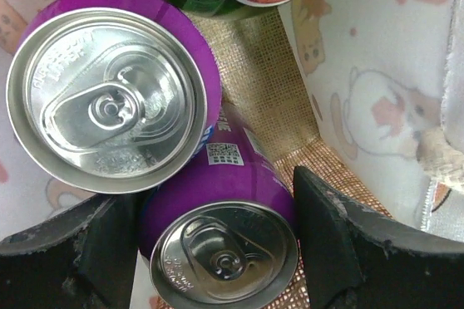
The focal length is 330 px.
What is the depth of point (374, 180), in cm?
14.7
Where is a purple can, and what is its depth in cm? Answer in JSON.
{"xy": [217, 239], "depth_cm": 10.6}
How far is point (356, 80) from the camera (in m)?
0.14
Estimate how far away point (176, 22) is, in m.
0.09
